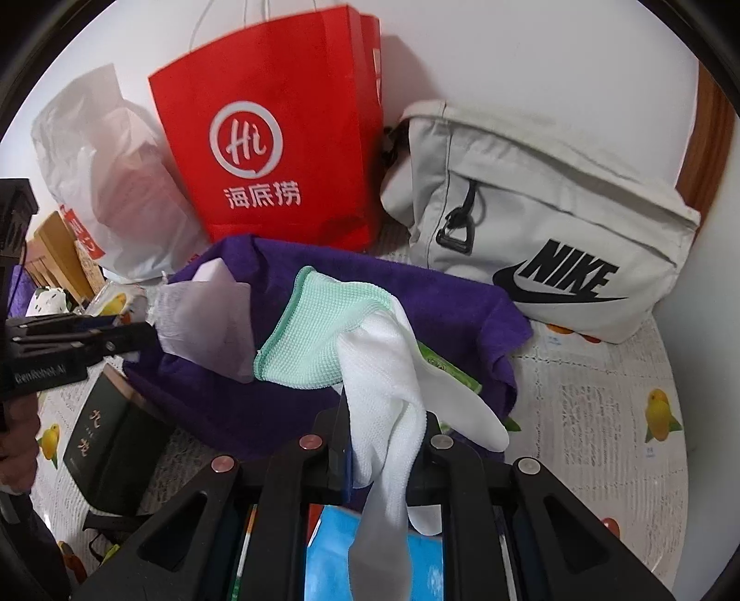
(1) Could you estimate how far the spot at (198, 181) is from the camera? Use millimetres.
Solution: Roughly 258 mm.
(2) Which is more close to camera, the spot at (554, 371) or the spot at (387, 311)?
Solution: The spot at (387, 311).
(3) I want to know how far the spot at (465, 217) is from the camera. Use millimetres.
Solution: Roughly 222 mm.
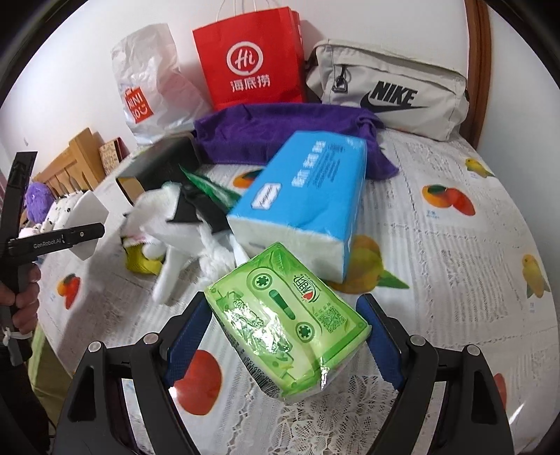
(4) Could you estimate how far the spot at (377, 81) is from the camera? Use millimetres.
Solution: Roughly 302 mm.
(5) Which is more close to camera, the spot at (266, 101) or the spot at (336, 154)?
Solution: The spot at (336, 154).
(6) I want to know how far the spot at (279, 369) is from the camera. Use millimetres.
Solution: Roughly 81 mm.
